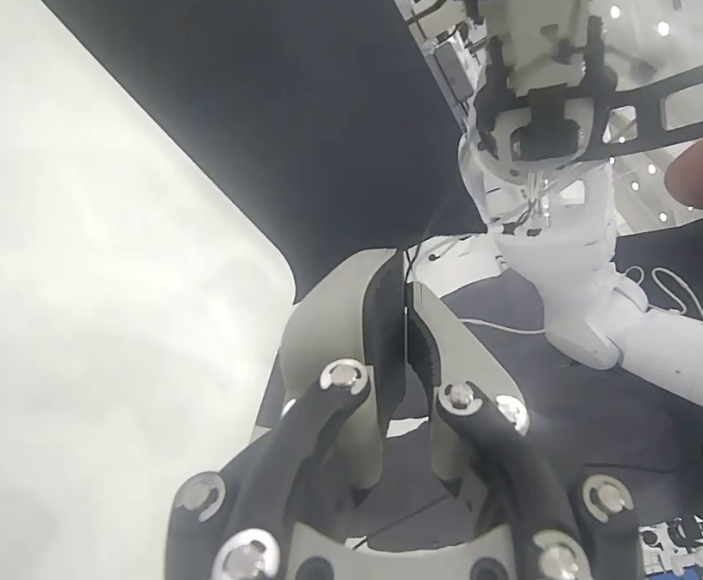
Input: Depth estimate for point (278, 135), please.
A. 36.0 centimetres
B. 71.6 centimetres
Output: B
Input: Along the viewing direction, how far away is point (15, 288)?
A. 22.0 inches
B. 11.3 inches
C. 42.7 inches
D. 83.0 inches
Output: B
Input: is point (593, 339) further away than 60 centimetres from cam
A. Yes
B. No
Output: B
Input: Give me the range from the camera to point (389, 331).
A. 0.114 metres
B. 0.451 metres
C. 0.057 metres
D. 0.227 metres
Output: A
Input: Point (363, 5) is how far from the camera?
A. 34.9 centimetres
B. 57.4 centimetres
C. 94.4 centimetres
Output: B
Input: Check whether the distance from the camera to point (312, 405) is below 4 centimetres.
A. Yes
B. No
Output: B
